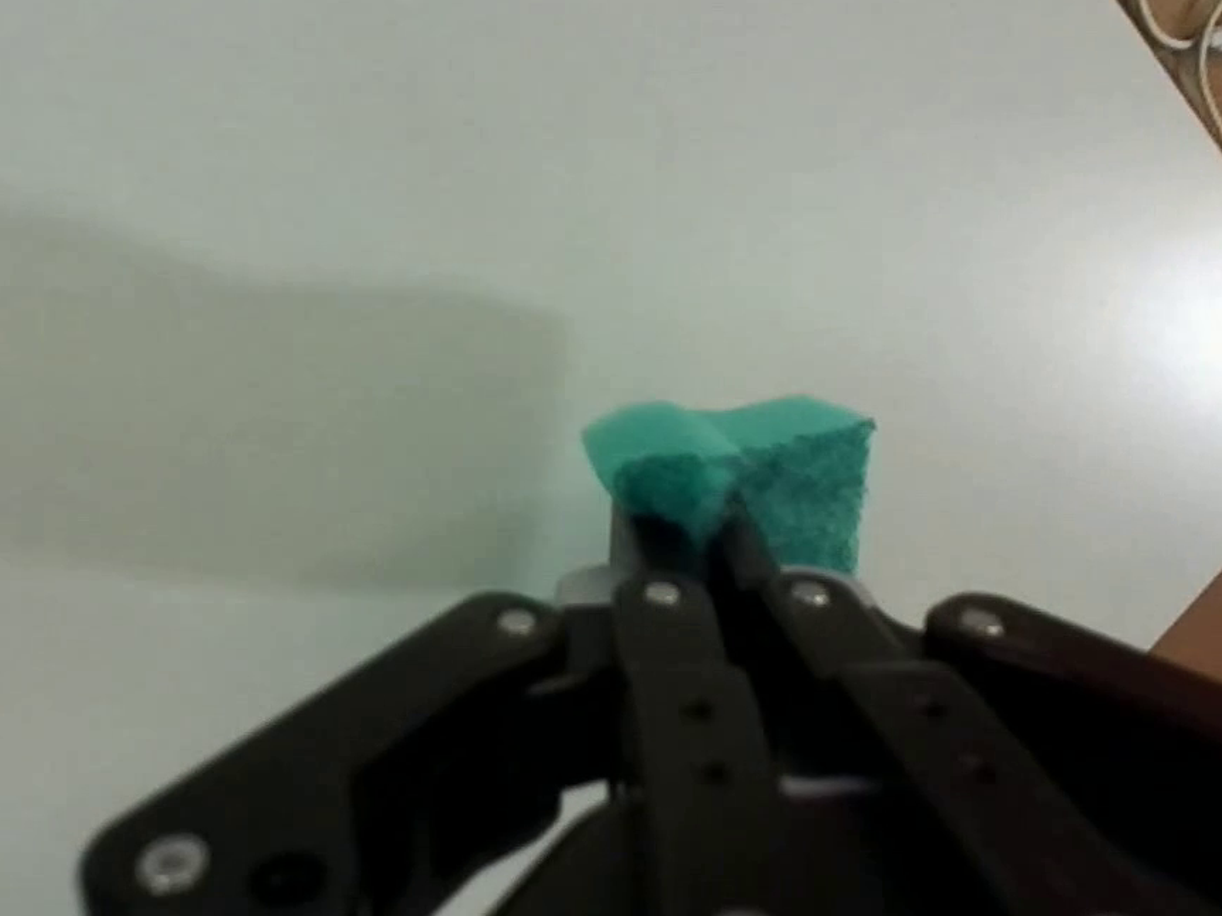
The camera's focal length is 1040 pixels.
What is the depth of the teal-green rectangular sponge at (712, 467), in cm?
17.0
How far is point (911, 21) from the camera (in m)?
0.20
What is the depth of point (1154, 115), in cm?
22.6
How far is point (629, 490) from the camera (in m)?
0.16
